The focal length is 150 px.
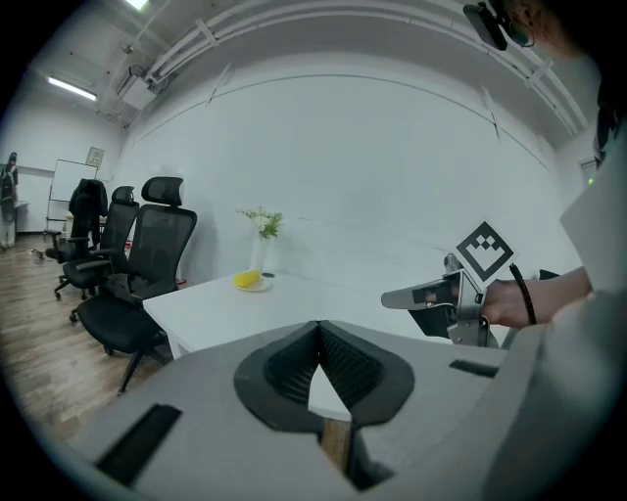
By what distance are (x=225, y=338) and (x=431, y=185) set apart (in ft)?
3.498

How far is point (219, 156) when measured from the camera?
89.7 centimetres

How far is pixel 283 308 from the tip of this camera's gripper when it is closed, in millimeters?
386

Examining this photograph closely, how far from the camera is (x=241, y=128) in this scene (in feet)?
2.795

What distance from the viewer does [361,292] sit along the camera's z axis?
2.457 feet

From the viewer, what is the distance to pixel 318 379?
216 mm

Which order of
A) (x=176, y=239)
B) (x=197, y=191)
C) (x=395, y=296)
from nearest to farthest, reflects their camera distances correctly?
(x=395, y=296) < (x=176, y=239) < (x=197, y=191)

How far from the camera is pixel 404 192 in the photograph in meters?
0.684

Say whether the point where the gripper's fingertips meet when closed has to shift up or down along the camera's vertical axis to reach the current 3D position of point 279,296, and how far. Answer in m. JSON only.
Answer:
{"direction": "down", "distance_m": 0.122}

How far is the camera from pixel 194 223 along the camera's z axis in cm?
79.1

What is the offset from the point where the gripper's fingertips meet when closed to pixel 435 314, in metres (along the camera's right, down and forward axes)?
(0.170, 0.043, 0.063)

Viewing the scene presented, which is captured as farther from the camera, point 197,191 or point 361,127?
point 197,191

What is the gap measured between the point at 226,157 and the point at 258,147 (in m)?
0.274

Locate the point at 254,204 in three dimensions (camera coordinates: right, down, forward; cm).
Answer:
(-37.4, -28.4, 85.2)

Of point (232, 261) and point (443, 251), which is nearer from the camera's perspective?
point (443, 251)

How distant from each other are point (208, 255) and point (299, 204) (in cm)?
77.5

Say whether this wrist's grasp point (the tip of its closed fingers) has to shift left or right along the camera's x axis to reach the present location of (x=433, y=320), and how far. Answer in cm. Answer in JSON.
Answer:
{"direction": "right", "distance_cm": 17.2}

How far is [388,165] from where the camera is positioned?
0.689 meters

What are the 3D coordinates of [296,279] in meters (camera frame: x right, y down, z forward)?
(-0.099, 0.156, 0.768)

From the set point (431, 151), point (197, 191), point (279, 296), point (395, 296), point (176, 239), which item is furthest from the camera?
point (197, 191)

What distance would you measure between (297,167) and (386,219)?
0.573 metres

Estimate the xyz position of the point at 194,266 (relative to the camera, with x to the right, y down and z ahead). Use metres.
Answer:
(-0.961, 0.134, 0.986)

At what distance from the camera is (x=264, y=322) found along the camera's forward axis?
0.359 meters

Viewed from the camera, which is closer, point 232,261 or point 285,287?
point 285,287

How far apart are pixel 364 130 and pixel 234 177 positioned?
0.877m

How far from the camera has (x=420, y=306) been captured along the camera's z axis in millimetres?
164

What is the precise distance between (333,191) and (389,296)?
0.671m
